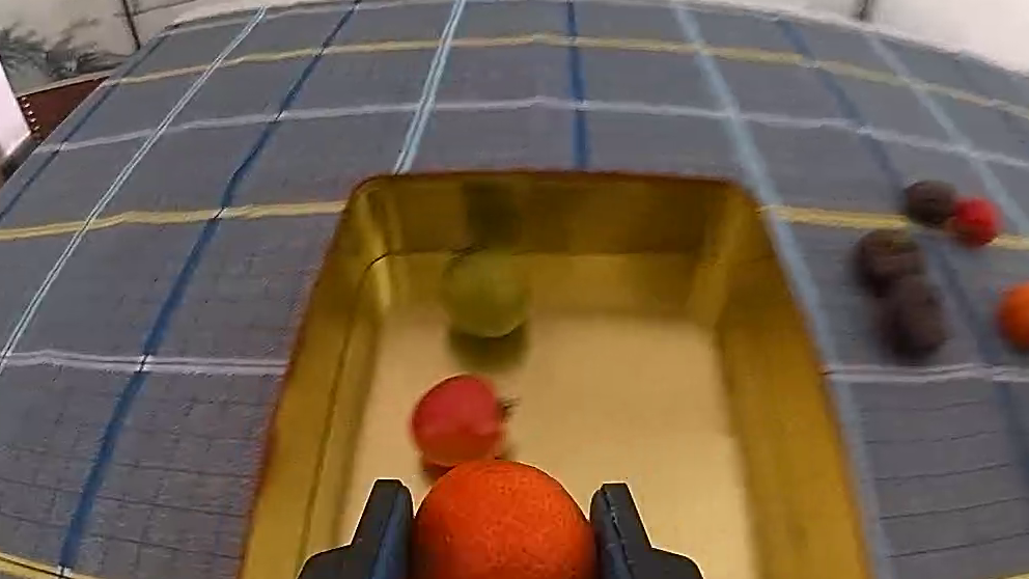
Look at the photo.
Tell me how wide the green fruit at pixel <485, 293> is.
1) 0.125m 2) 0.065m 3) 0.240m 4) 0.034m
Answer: 4
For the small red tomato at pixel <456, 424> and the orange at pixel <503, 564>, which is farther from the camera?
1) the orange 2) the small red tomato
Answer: 2
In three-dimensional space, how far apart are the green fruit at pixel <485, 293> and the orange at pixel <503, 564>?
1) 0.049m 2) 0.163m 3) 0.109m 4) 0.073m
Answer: 2
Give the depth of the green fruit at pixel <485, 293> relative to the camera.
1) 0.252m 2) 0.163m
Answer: 1
